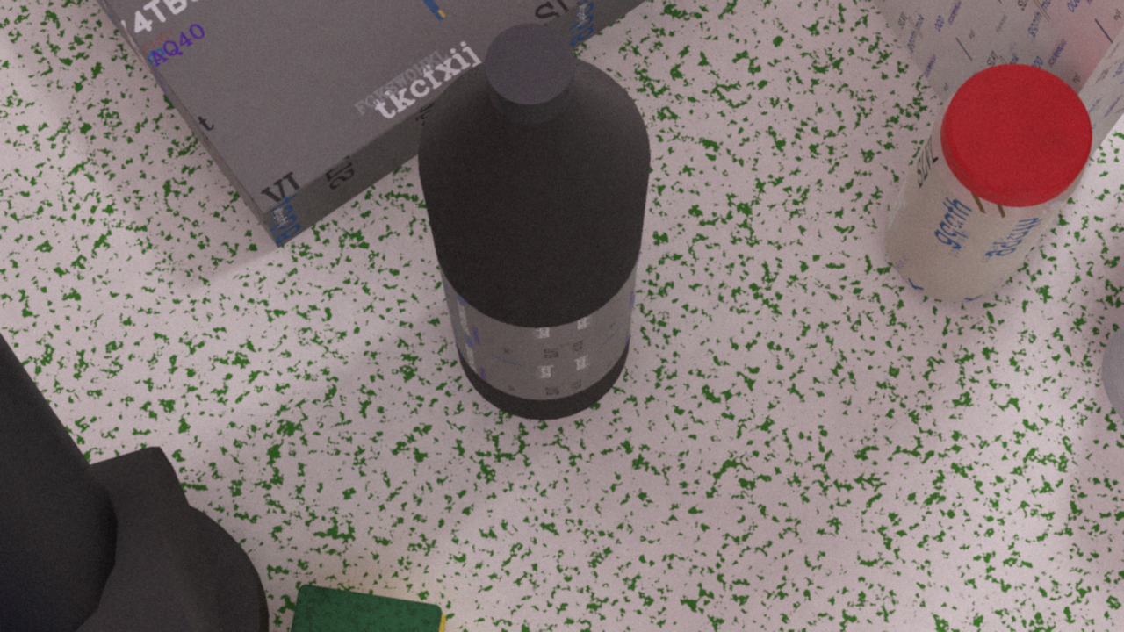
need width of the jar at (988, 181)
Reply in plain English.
About 6.8 centimetres.
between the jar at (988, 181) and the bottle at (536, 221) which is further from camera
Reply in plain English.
The jar, by depth.
